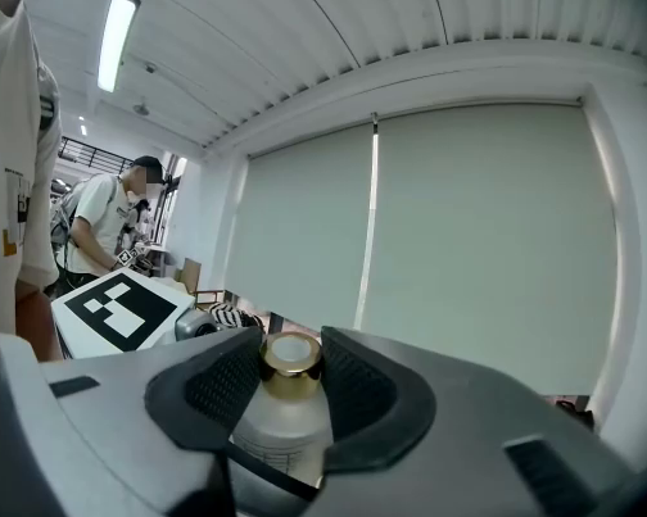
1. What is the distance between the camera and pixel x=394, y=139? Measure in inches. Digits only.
55
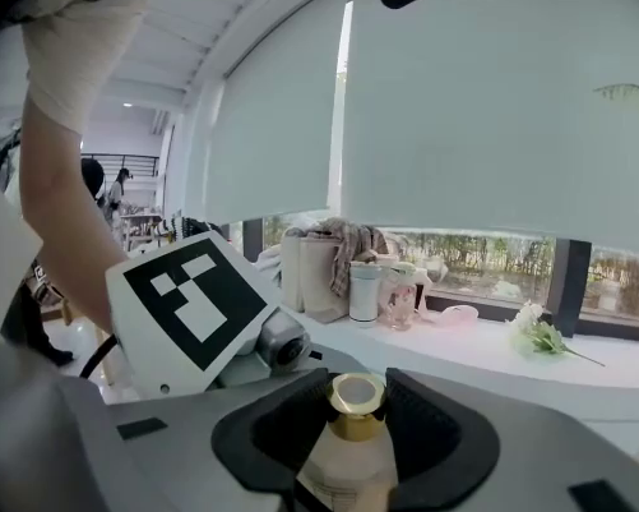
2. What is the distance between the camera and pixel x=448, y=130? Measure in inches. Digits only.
19
